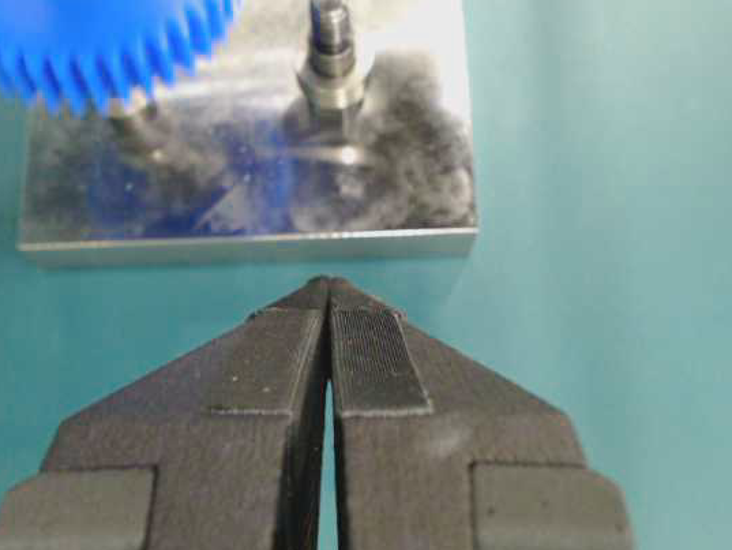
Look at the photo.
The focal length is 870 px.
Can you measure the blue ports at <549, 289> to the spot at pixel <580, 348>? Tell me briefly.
I don't see any blue ports in this image.

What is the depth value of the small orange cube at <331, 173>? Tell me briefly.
I can't answer that: there isn't a small orange cube in the photo.

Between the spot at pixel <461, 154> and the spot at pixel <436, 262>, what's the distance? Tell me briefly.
Approximately 1.5 inches.

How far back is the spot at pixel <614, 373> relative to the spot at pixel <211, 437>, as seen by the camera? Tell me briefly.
7.9 inches.

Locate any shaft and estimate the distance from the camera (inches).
<333, 48>, 9.9 inches

